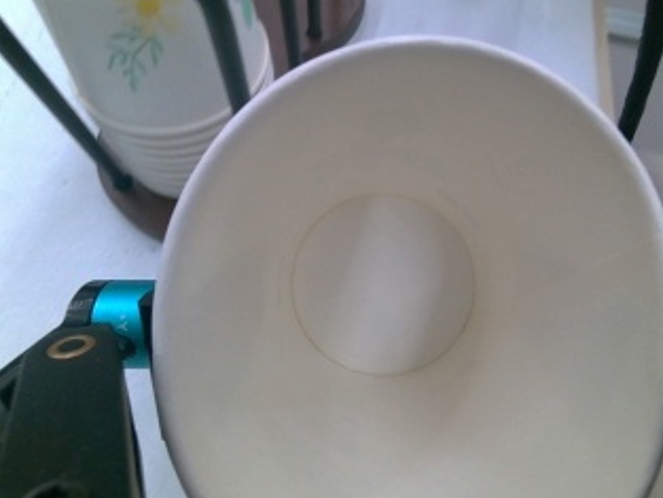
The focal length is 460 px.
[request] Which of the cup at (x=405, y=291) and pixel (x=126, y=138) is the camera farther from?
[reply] pixel (x=126, y=138)
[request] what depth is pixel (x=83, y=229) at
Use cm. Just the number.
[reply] 20.8
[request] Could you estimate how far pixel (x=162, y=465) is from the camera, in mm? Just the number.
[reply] 174
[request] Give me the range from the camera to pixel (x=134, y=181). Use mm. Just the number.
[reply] 203
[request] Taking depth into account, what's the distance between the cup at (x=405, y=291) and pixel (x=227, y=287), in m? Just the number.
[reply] 0.054
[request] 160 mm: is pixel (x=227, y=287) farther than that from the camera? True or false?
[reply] false
